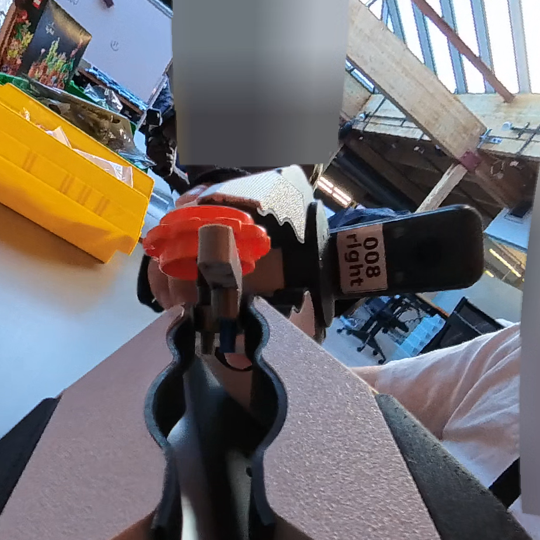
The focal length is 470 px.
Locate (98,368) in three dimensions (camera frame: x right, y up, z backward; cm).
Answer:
(-3.8, -2.2, -9.8)

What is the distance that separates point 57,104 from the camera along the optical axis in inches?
32.57

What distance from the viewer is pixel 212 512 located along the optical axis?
295 mm

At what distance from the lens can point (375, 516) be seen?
6.7 centimetres

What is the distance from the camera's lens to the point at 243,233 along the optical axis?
0.142 metres

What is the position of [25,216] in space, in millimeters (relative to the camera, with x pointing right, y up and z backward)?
(-302, 61, -567)

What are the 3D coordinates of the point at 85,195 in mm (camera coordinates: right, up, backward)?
(-225, 84, -569)

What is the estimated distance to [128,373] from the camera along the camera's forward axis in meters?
0.096

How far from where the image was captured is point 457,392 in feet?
1.378

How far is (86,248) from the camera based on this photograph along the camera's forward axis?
59.1 centimetres

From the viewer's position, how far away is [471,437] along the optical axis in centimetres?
38.0

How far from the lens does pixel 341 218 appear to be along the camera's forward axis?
11.066 feet
